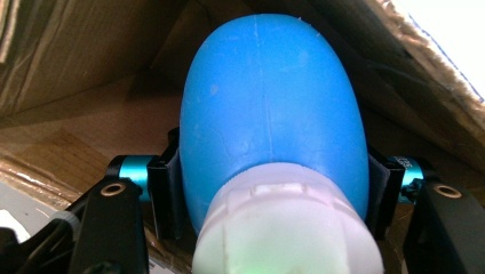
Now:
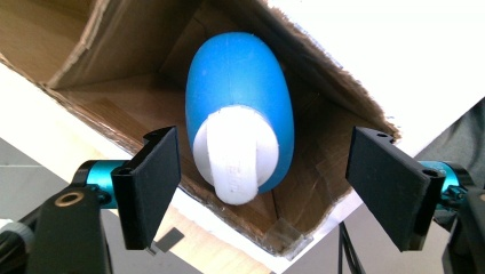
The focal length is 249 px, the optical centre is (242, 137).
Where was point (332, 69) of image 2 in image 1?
[460, 100]
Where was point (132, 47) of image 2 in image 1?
[105, 44]
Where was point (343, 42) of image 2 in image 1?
hidden
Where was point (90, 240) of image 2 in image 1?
on the gripper
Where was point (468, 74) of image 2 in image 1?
out of view
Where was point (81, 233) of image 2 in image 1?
on the gripper
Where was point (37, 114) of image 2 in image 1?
hidden
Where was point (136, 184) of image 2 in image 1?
on the gripper
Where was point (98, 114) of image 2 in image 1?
[43, 168]
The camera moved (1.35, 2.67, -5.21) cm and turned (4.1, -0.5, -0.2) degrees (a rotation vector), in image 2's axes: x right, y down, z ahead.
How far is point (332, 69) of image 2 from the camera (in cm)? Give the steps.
In image 1: (460, 100)
Lens distortion: small
Corrected for the turn = (460, 100) rotated by (-4.1, 0.5, 0.2) degrees = (462, 119)
Disparity in x = 462 - 332 = 130 px
Pixels from centre = 462 - 242 = 220 px
Depth = (focal length * move right - pixels from centre * move ahead) / disparity = (249 * 1.35 - 220 * (-5.21)) / 130 = (336.15 - (-1146.2)) / 130 = 1482.35 / 130 = 11.4 cm
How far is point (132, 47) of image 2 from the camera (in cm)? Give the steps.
In image 1: (105, 44)
Lens distortion: small
Corrected for the turn = (105, 44) rotated by (-4.1, 0.5, 0.2) degrees = (111, 64)
Disparity in x = 111 - 132 = -21 px
Pixels from centre = 111 - 242 = -131 px
Depth = (focal length * move right - pixels from centre * move ahead) / disparity = (249 * 1.35 - (-131) * (-5.21)) / (-21) = (336.15 - 682.51) / (-21) = -346.36 / (-21) = 16.5 cm
